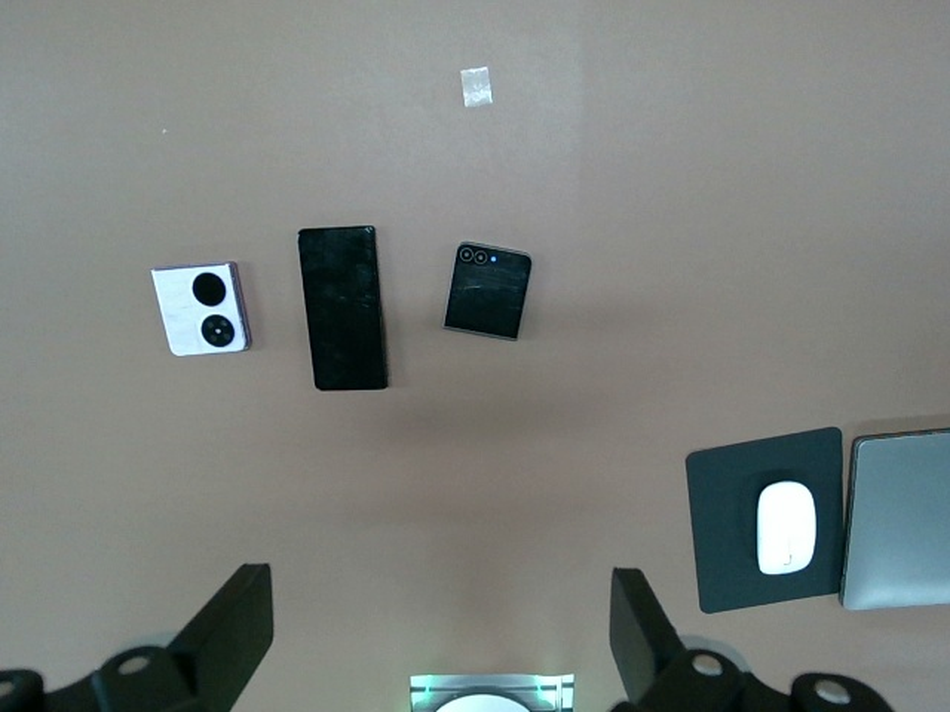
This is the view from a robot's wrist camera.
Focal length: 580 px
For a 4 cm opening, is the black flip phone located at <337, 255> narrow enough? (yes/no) No.
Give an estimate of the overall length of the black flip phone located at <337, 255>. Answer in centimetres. Somewhere around 15.4 cm.
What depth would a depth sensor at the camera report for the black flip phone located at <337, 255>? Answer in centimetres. 53.1 cm, roughly.
